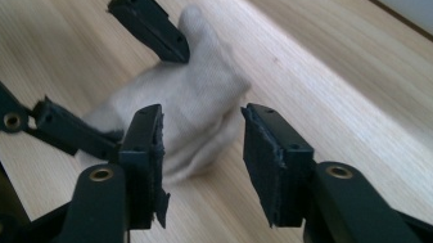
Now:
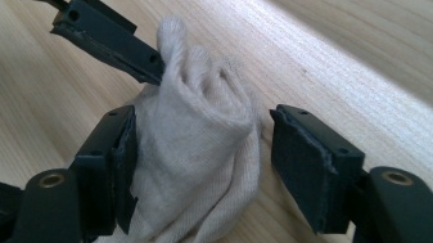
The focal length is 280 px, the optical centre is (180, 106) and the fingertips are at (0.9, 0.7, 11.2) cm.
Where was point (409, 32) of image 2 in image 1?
[349, 40]
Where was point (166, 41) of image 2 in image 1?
[191, 27]
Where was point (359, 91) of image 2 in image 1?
[312, 77]
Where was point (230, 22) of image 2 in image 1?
[225, 19]
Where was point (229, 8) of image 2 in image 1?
[225, 8]
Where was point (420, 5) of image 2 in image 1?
[358, 22]
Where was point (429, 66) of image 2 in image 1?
[360, 63]
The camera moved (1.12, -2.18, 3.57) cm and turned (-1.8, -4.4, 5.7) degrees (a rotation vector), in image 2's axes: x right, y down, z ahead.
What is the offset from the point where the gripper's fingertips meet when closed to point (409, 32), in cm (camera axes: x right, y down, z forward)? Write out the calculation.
Same point in image 1: (349, 40)
Lens distortion: small
Without the rotation = (349, 40) rotated by (1.8, 4.4, -5.7) degrees = (373, 8)
Shift in x = 373 − 409 = -36 px
Pixels from centre = 373 − 180 = 193 px
Depth = (focal length × move right − pixels from centre × move ahead) ÷ shift = (280 × 1.12 − 193 × 3.57) ÷ (-36) = (313.6 − 689.01) ÷ (-36) = -375.41 ÷ (-36) = 10.4 cm
Right of the camera = (x − centre x) × depth ÷ focal length = (409 − 180) × 10.4 ÷ 280 = 8.5 cm
Down from the camera = (y − centre y) × depth ÷ focal length = (32 − 106) × 10.4 ÷ 280 = -2.7 cm
From the fingertips = (right, down, depth) − fingertips = (8.5, -2.7, 10.4) − (0.9, 0.7, 11.2) = (7.6, -3.4, -0.8) cm
Between the fingers? no
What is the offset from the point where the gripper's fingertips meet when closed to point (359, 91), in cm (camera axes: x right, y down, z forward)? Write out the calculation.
Same point in image 1: (312, 77)
Lens distortion: small
Without the rotation = (312, 77) rotated by (1.8, 4.4, -5.7) degrees = (336, 52)
Shift in y = 52 − 91 = -39 px
Pixels from centre = 52 − 106 = -54 px
Depth = (focal length × move down − pixels from centre × move ahead) ÷ shift = (280 × (-2.18) − (-54) × 3.57) ÷ (-39) = (-610.4 − (-192.78)) ÷ (-39) = -417.62 ÷ (-39) = 10.7 cm
Right of the camera = (x − centre x) × depth ÷ focal length = (359 − 180) × 10.7 ÷ 280 = 6.8 cm
Down from the camera = (y − centre y) × depth ÷ focal length = (91 − 106) × 10.7 ÷ 280 = -0.6 cm
From the fingertips = (right, down, depth) − fingertips = (6.8, -0.6, 10.7) − (0.9, 0.7, 11.2) = (5.9, -1.3, -0.5) cm
Between the fingers? no
